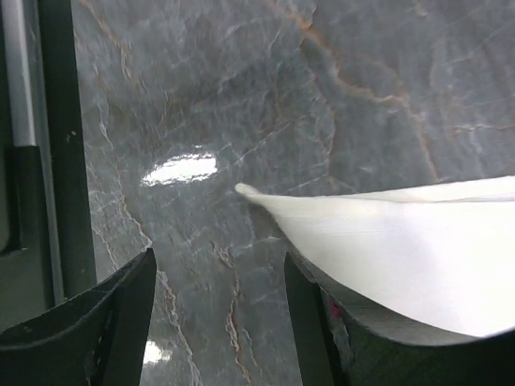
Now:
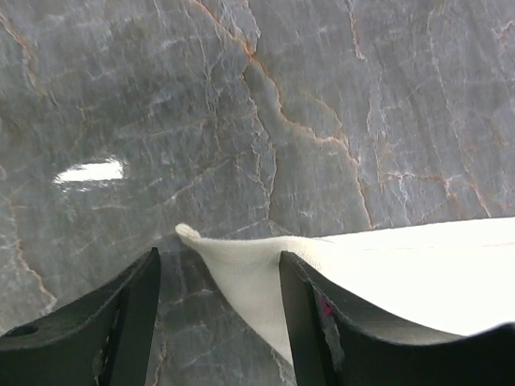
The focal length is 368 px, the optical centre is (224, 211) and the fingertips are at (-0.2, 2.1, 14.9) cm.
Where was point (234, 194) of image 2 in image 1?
[295, 154]
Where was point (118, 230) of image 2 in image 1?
[197, 187]
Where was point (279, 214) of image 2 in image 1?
[338, 170]
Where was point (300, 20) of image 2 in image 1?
out of view
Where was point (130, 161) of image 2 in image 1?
[205, 131]
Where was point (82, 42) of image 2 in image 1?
[163, 38]
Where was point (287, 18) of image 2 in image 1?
out of view
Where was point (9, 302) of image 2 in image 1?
[119, 242]
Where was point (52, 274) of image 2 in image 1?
[147, 222]
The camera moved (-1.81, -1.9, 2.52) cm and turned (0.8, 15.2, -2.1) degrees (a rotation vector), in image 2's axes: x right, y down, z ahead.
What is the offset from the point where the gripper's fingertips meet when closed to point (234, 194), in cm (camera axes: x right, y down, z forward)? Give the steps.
In image 1: (295, 154)
Lens distortion: small
Corrected for the turn = (295, 154) rotated by (-0.8, -15.2, 2.1) degrees = (198, 161)
Shift in x = 198 - 234 = -36 px
Pixels from centre = 198 - 224 = -26 px
Depth = (focal length * move right - pixels from centre * move ahead) / shift = (368 * (-1.81) - (-26) * 2.52) / (-36) = (-666.08 - (-65.52)) / (-36) = -600.56 / (-36) = 16.7 cm
Right of the camera = (x - centre x) * depth / focal length = (234 - 224) * 16.7 / 368 = 0.5 cm
Down from the camera = (y - centre y) * depth / focal length = (194 - 211) * 16.7 / 368 = -0.8 cm
From the fingertips = (right, down, depth) - fingertips = (0.5, -0.8, 16.7) - (-0.2, 2.1, 14.9) = (0.7, -2.9, 1.8) cm
Would the fingertips close on that exact spot? no
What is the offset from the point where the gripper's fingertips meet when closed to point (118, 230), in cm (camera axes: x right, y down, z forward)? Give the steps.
In image 1: (197, 187)
Lens distortion: small
Corrected for the turn = (197, 187) rotated by (-0.8, -15.2, 2.1) degrees = (95, 188)
Shift in y = 188 - 230 = -42 px
Pixels from centre = 188 - 211 = -23 px
Depth = (focal length * move down - pixels from centre * move ahead) / shift = (368 * (-1.9) - (-23) * 2.52) / (-42) = (-699.2 - (-57.96)) / (-42) = -641.24 / (-42) = 15.3 cm
Right of the camera = (x - centre x) * depth / focal length = (118 - 224) * 15.3 / 368 = -4.4 cm
Down from the camera = (y - centre y) * depth / focal length = (230 - 211) * 15.3 / 368 = 0.8 cm
From the fingertips = (right, down, depth) - fingertips = (-4.4, 0.8, 15.3) - (-0.2, 2.1, 14.9) = (-4.2, -1.3, 0.4) cm
Would the fingertips close on that exact spot? maybe
